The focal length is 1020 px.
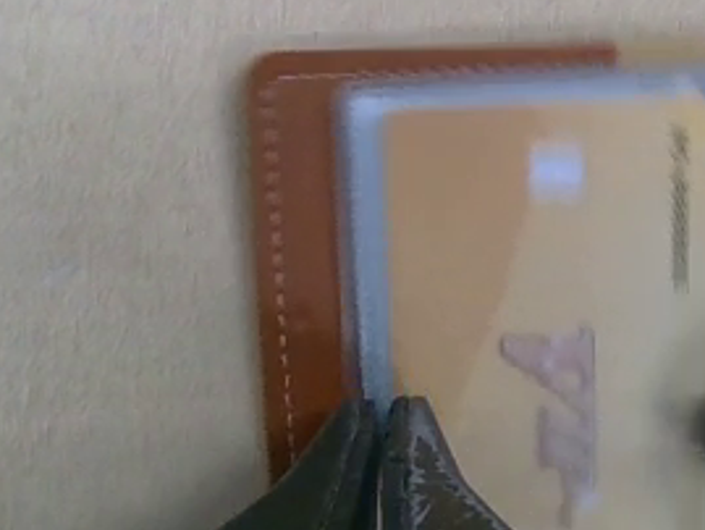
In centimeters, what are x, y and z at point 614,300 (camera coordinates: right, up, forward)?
(4.2, -0.6, 16.0)

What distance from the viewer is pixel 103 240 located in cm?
14.3

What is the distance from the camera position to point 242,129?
5.81 inches

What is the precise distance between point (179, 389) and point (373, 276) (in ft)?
0.105

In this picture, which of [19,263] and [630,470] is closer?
[19,263]

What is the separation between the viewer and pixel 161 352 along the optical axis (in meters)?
0.147

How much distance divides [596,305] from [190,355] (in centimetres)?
6.3

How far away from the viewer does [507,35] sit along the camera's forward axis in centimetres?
15.9

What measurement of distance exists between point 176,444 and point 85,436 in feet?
0.042

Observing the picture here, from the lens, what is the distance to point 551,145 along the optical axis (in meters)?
0.153

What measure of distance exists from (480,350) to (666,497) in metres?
0.043

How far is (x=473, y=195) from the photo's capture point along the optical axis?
15.2 cm

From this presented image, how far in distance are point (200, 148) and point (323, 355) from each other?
35 millimetres

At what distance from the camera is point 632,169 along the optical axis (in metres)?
0.157

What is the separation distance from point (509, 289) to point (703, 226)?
36mm

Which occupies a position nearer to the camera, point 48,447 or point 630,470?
point 48,447

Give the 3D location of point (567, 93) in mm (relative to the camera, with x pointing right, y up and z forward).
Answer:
(33, 26, 154)

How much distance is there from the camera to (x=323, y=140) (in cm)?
14.8

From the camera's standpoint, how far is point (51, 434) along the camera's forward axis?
143 mm

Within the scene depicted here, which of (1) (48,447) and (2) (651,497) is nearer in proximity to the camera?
(1) (48,447)

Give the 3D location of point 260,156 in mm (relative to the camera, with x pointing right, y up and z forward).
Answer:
(-13, 16, 148)
